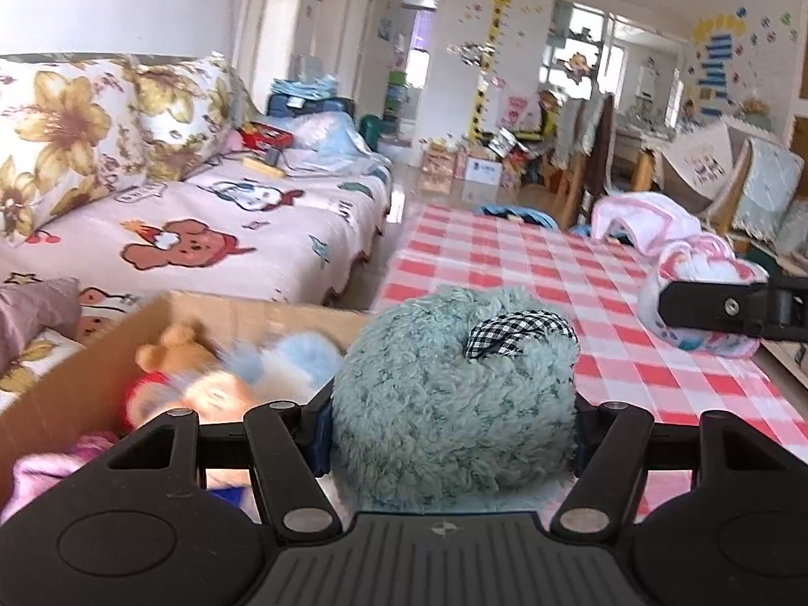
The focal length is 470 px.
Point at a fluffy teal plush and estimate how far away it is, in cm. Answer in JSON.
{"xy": [449, 393], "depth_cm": 10.5}
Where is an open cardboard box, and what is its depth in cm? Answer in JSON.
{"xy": [61, 374], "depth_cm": 18.7}
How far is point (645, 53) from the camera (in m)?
4.929
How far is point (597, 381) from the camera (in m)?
0.467
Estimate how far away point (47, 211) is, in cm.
64.1
